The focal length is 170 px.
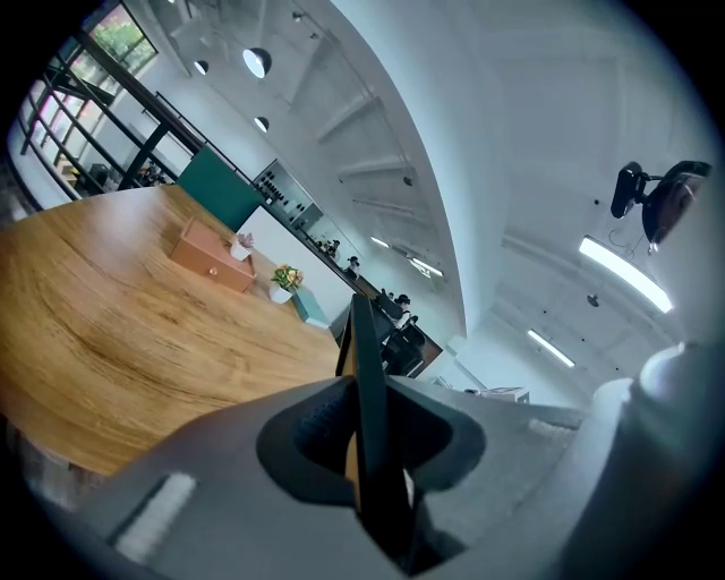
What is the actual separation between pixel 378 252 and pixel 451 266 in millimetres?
4303

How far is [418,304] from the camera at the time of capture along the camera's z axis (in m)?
5.51

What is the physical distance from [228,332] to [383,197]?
499.9 cm

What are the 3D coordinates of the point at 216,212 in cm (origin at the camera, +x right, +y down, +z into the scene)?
(-75.3, -40.6, 66.9)

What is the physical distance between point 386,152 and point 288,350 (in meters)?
3.94

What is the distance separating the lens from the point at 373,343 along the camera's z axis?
0.11 metres

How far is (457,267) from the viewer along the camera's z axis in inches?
85.36

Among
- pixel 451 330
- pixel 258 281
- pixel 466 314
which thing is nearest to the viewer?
pixel 258 281

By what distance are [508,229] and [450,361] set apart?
11.924ft

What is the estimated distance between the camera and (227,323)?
1.105ft

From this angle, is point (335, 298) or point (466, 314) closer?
point (335, 298)

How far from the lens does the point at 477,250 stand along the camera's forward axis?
228.2cm

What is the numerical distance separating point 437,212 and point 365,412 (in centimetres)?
192.3

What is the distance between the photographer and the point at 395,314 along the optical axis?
155.6 centimetres

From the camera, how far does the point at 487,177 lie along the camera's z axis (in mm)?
1615

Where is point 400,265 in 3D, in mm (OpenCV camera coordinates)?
(1302, -935, 6043)

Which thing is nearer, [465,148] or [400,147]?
[465,148]

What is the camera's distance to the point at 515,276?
2.78 meters

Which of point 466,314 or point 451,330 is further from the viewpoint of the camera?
point 451,330

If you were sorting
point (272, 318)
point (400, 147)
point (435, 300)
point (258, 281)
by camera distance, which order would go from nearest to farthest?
point (272, 318) < point (258, 281) < point (400, 147) < point (435, 300)

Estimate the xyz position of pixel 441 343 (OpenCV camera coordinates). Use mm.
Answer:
(2286, 1558, 4723)

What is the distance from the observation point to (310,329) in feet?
2.29

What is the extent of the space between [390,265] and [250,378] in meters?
6.15
